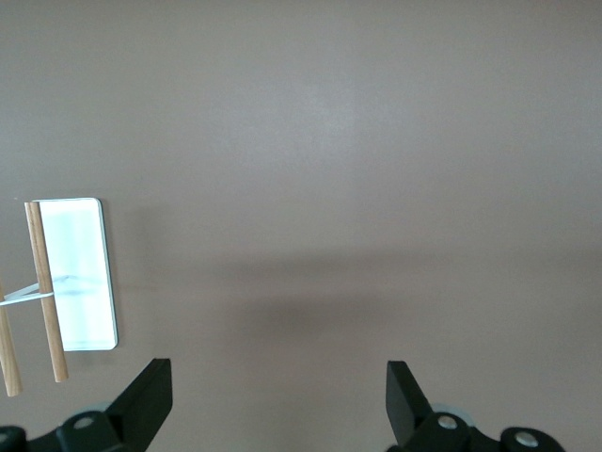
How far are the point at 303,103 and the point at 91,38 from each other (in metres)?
0.328

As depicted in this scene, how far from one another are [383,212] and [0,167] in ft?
1.983

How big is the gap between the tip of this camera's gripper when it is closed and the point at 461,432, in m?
0.084

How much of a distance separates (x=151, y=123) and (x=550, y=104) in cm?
60.3

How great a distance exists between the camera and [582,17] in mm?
523

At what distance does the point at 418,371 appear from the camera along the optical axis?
61.3 centimetres

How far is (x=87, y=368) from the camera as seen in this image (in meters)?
0.620

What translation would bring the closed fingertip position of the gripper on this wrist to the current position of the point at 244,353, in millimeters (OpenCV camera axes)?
(-90, 145, 448)

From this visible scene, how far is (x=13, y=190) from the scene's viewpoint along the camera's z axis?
0.572 m

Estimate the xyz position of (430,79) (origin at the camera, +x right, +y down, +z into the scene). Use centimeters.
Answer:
(18.8, -22.4, 53.9)

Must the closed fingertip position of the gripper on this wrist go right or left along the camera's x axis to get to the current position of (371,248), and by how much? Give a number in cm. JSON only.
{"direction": "right", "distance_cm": 11.7}

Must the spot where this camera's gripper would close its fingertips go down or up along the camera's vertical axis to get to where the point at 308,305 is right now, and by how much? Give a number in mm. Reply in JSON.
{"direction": "down", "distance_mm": 61}

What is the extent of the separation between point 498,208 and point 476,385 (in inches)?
11.95

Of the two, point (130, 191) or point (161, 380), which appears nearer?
point (161, 380)

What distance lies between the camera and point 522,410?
0.624 m

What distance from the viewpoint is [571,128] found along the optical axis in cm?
54.7

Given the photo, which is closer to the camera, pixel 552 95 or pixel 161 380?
pixel 161 380

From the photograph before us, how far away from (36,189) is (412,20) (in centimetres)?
63.1

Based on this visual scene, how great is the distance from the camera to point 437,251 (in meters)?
0.581

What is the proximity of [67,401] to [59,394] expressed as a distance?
0.018 m

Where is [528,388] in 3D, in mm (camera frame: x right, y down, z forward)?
(383, 271, 618)

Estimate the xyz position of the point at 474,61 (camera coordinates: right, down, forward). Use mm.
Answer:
(252, -249, 534)

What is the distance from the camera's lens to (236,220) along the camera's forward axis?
57.5 cm

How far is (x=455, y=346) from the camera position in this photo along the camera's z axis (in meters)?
0.607
